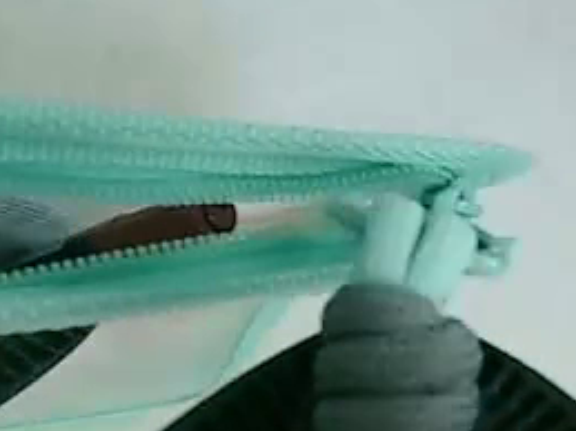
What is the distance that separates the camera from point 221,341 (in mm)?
358

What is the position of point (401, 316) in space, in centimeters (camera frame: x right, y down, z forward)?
(1.3, 1.2, 11.9)

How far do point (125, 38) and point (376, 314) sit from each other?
29.5 centimetres

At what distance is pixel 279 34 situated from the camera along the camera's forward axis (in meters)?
0.416

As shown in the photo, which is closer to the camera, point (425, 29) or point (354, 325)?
point (354, 325)

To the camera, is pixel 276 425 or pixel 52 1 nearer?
pixel 276 425

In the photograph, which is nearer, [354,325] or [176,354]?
[354,325]

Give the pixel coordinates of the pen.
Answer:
[161,227]

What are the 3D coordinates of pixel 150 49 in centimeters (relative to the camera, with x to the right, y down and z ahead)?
(-5.2, -6.4, 39.6)

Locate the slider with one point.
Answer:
[468, 201]

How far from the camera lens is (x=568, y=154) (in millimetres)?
434

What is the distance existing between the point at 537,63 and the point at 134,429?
242mm

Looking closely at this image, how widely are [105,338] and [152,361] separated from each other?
17 mm

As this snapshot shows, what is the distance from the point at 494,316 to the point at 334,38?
0.135 meters

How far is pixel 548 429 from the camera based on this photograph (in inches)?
4.37

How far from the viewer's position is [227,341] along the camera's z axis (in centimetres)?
35.8

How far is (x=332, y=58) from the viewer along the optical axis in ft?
1.374

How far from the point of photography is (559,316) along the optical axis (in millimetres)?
399

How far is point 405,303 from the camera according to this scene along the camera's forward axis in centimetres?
12.1
